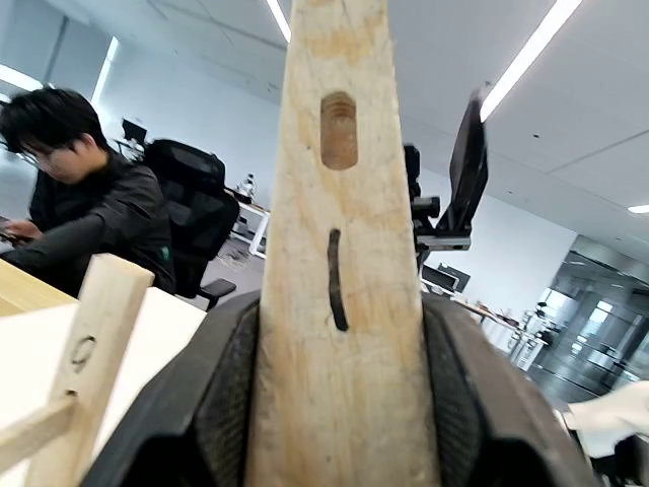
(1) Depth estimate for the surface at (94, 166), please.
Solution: About 37.1 inches.
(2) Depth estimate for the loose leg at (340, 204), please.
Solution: About 3.5 inches.
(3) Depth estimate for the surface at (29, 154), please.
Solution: About 33.7 inches.
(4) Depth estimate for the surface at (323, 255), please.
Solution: About 3.3 inches.
